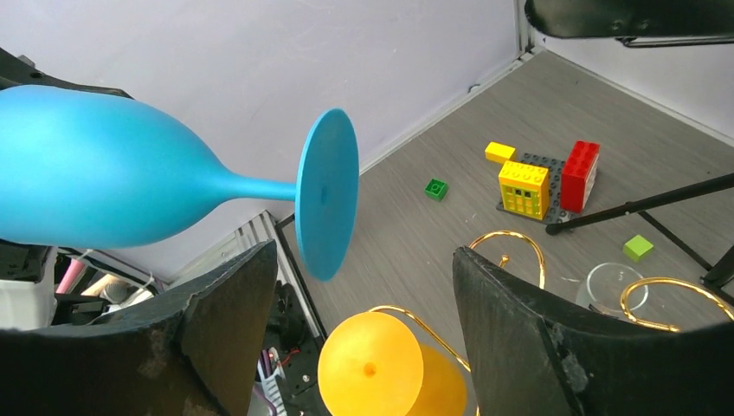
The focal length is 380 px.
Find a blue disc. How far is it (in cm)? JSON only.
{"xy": [327, 185], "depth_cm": 16.7}
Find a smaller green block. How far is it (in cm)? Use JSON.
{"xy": [638, 247], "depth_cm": 52.5}
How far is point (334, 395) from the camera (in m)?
0.250
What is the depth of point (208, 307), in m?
0.088
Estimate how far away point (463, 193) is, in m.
0.705
